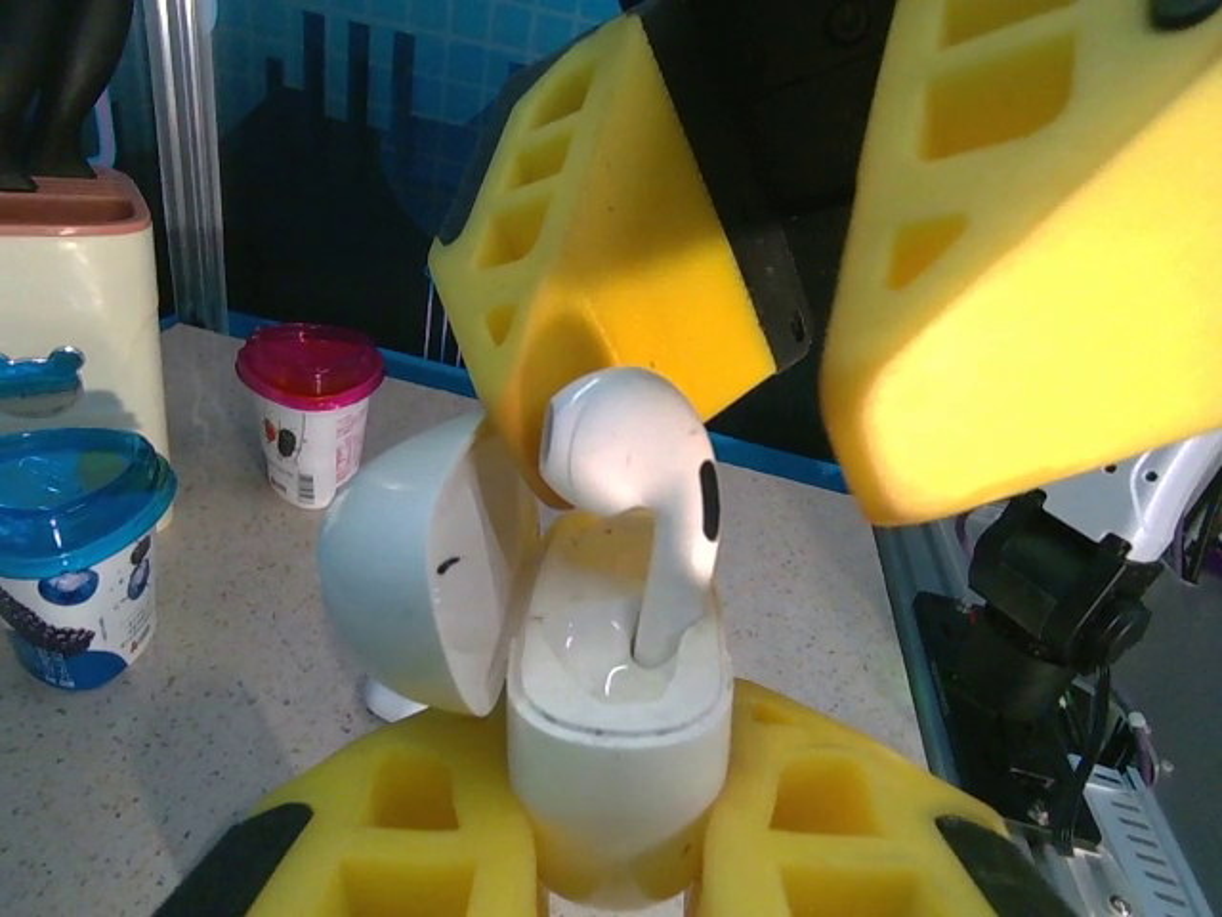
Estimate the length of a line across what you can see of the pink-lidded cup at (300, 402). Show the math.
Real size ≈ 12.0 cm
Endpoints: (276, 490), (321, 326)
Apparent size = sqrt((321 - 276)^2 + (490 - 326)^2) = 170 px
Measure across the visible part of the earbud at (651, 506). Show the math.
Real size ≈ 2.4 cm
Endpoints: (585, 376), (703, 608)
Apparent size = sqrt((703 - 585)^2 + (608 - 376)^2) = 260 px
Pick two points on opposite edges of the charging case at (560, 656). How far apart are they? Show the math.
Real size ≈ 4.3 cm
Endpoints: (387, 451), (701, 824)
Apparent size = sqrt((701 - 387)^2 + (824 - 451)^2) = 488 px
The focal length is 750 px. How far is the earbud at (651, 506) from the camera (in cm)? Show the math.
Distance from the camera = focal length * real size / apparent size = 750 * 2.4 / 260 = 6.9 cm
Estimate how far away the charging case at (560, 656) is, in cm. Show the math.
Distance from the camera = focal length * real size / apparent size = 750 * 4.3 / 488 = 6.6 cm
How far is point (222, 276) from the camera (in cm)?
79.0
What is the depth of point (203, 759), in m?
0.353
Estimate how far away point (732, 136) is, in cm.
11.7
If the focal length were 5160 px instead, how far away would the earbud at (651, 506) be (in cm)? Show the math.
Distance from the camera = focal length * real size / apparent size = 5160 * 2.4 / 260 = 47.6 cm
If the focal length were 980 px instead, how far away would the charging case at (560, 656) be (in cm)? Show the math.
Distance from the camera = focal length * real size / apparent size = 980 * 4.3 / 488 = 8.6 cm
